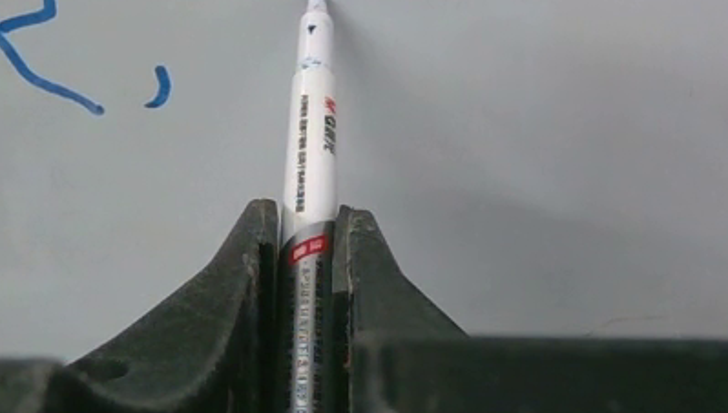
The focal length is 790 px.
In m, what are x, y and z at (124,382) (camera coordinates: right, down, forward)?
(-0.022, 0.016, 0.074)

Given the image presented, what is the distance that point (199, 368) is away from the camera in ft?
0.26

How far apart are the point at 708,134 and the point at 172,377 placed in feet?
0.68

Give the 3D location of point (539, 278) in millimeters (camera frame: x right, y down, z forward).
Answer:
(58, 24, 269)

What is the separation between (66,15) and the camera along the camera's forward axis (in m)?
0.18

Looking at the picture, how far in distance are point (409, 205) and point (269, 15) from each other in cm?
7.6

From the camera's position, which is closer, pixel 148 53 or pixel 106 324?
pixel 148 53

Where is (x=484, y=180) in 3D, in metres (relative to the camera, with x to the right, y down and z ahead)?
(0.036, -0.008, 0.237)

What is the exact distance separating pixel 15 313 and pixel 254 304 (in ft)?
0.55

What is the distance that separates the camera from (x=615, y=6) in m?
0.20

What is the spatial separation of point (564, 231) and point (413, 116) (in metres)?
0.07

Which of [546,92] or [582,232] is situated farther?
[582,232]

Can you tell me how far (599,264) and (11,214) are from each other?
185mm

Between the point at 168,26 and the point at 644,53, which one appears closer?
the point at 168,26

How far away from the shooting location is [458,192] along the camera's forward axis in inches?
9.44

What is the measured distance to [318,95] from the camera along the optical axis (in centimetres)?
15.9

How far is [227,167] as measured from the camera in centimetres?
22.1

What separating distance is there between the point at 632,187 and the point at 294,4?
123 millimetres

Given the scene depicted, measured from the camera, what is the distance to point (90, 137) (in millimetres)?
208

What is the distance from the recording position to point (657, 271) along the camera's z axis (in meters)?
0.28

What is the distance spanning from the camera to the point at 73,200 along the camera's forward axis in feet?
0.72

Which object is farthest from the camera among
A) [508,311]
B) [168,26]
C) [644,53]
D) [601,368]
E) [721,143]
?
[508,311]

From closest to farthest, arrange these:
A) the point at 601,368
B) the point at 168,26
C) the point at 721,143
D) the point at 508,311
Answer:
the point at 601,368 < the point at 168,26 < the point at 721,143 < the point at 508,311
